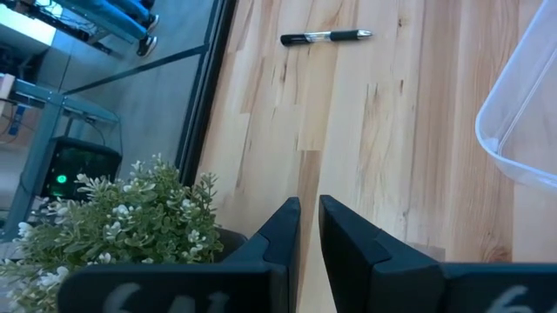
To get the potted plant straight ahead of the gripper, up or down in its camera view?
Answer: down
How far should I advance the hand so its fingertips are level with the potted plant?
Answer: ~8.9 centimetres
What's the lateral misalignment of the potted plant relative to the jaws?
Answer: left: 11.7 centimetres
